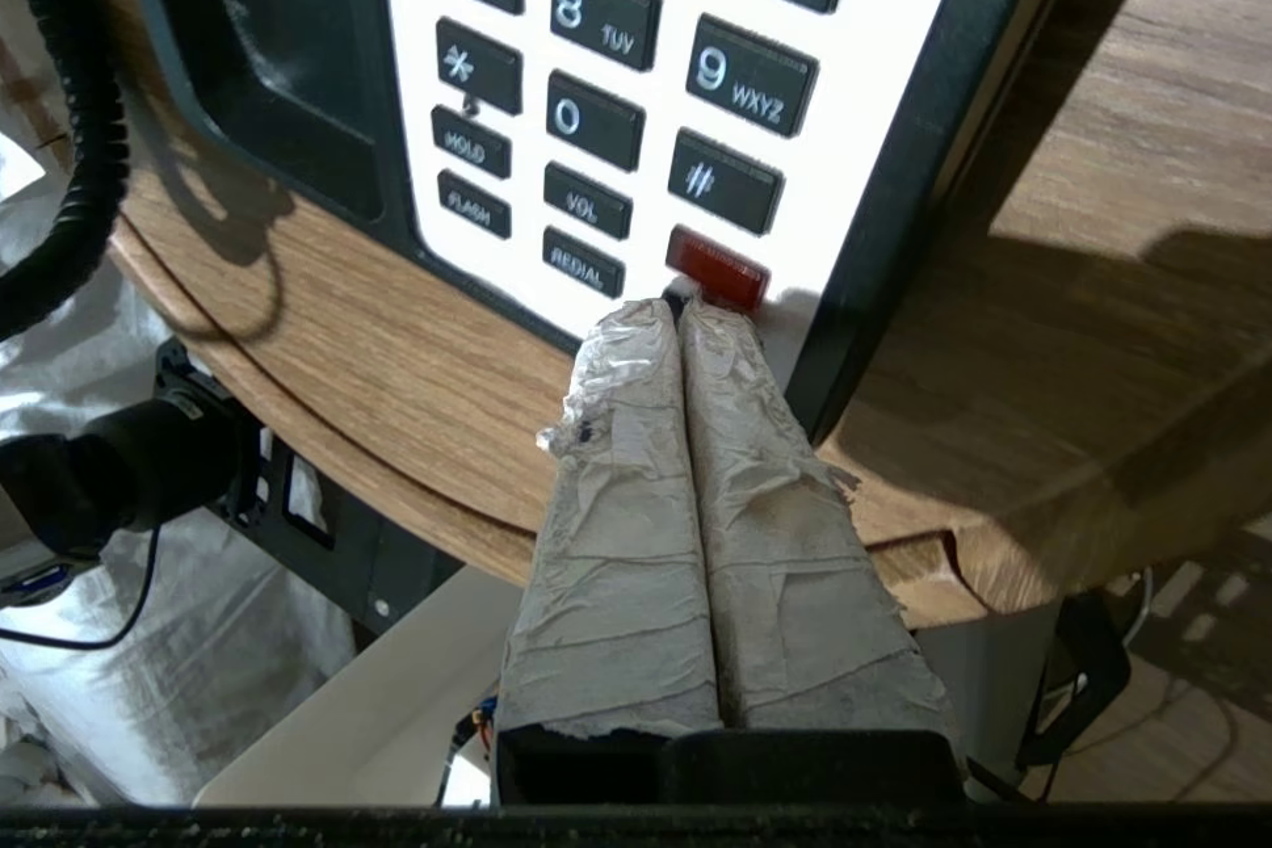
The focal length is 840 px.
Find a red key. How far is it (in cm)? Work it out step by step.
Location: (717, 267)
Opposite edges: (667, 249), (763, 298)
Span in the image = sqrt((763 - 667)**2 + (298 - 249)**2) = 108 px
Actual span ~ 1.5 cm
Distance = focal length * actual span / span in the image = 840 * 1.5 / 108 = 11.7 cm
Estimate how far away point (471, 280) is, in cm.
15.0
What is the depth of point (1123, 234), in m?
0.12
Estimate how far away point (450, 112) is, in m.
0.13
